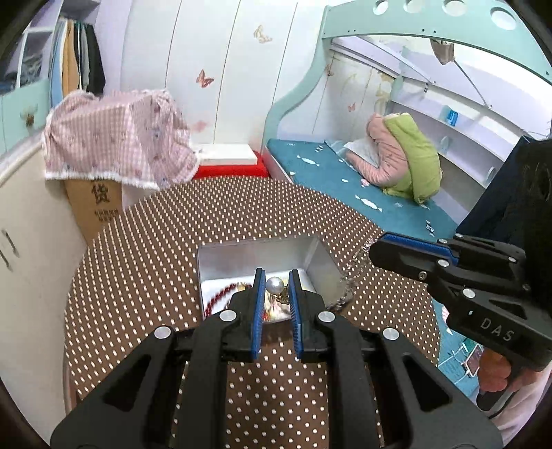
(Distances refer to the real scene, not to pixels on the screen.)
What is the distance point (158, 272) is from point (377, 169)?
1376 millimetres

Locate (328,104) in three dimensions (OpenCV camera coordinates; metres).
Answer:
(0.431, -0.970, 1.508)

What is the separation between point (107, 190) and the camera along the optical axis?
73.6 centimetres

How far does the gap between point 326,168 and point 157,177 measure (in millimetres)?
1065

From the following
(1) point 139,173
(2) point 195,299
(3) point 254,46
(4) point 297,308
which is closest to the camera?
(4) point 297,308

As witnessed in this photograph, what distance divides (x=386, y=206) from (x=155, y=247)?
1194 millimetres

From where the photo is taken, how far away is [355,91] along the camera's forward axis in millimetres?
1471

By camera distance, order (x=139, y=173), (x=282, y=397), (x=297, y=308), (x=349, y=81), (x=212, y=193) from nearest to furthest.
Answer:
(x=297, y=308)
(x=282, y=397)
(x=212, y=193)
(x=139, y=173)
(x=349, y=81)

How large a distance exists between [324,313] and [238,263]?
0.573 feet

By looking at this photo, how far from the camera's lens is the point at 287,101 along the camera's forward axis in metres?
1.408

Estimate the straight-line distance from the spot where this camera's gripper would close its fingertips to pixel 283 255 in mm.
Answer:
128

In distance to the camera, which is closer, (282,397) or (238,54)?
(282,397)

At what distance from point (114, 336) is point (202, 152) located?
1.324 metres

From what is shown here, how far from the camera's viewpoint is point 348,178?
130.4 centimetres

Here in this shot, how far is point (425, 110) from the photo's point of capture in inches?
49.43

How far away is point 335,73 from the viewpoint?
1.337 m

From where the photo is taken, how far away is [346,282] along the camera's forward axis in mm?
204

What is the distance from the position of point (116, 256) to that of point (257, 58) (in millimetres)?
1492

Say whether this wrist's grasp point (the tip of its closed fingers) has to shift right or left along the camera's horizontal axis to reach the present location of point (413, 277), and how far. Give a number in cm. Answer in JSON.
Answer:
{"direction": "right", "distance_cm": 8.1}

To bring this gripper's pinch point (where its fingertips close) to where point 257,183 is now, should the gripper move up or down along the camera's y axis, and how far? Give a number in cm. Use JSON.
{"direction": "up", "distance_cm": 12.0}

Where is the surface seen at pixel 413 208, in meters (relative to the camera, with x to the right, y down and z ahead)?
(0.901, -0.093, 1.179)

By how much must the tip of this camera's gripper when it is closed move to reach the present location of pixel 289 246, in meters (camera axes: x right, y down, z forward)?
(0.016, -0.007, 0.120)

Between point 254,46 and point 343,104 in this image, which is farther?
point 343,104

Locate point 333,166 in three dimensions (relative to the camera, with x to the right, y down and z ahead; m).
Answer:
(0.397, -0.389, 1.396)

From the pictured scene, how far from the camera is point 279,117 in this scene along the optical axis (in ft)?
4.831

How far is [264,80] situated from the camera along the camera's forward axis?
1272mm

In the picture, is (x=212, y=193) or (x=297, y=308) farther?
(x=212, y=193)
